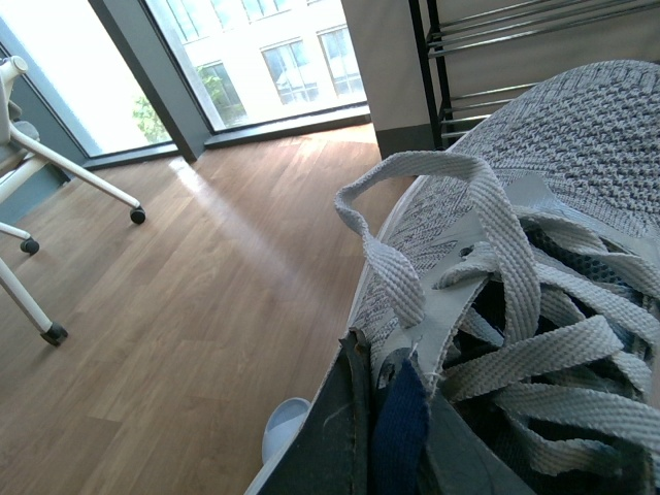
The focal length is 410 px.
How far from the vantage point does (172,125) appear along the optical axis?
152.3cm

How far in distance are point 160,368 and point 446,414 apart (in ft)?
3.007

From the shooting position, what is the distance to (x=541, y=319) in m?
0.097

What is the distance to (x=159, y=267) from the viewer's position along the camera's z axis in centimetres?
120.3

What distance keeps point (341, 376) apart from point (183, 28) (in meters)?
1.717

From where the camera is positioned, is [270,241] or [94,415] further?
[270,241]

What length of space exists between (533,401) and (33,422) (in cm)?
110.2

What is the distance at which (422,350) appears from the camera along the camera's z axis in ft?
0.269

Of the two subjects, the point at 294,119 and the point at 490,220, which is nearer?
the point at 490,220

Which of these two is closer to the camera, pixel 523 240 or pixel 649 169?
pixel 523 240

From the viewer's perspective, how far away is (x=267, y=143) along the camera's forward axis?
1649 mm

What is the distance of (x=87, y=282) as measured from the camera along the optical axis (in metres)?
1.296

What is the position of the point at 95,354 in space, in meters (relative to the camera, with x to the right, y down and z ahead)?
(-0.567, 0.244, 0.988)

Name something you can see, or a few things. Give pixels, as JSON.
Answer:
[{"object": "white laces", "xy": [496, 259]}, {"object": "shoe rack", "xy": [495, 40]}]

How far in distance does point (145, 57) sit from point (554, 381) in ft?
5.419

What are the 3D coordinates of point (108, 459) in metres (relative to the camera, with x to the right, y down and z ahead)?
(-0.408, 0.381, 0.753)

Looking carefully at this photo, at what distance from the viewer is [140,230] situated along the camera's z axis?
1.458 metres

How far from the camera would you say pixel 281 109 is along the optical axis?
160.9 cm
